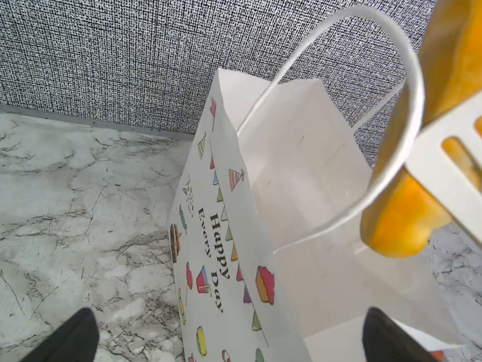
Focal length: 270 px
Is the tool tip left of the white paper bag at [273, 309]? Yes
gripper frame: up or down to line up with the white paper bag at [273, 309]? Down
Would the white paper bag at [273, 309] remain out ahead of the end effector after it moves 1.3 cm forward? Yes
